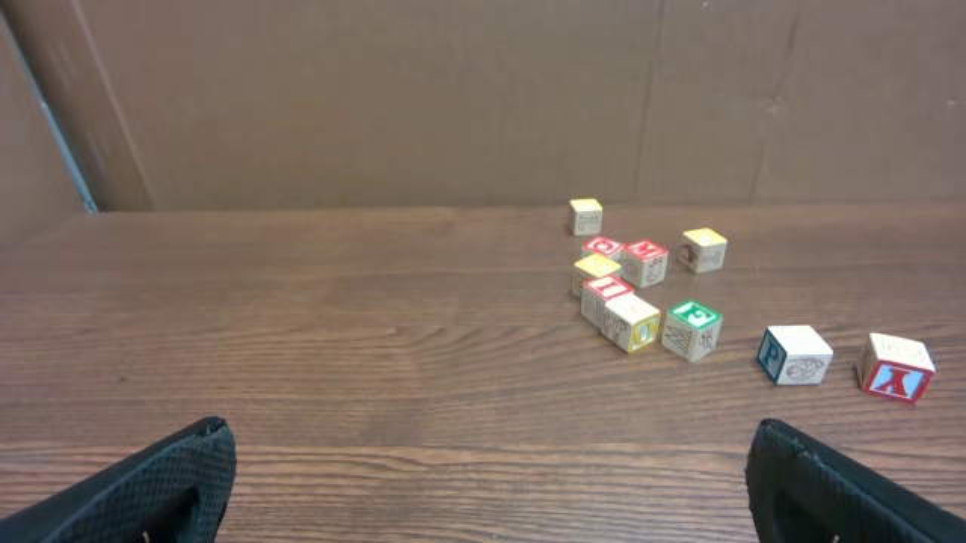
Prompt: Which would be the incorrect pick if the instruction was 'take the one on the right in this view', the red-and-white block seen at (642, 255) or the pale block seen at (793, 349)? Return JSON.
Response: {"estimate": "the red-and-white block"}

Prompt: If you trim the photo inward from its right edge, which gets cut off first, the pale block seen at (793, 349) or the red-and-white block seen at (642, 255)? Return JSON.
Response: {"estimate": "the pale block"}

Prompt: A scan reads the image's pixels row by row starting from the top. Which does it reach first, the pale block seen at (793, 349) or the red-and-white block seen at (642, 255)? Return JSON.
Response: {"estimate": "the red-and-white block"}

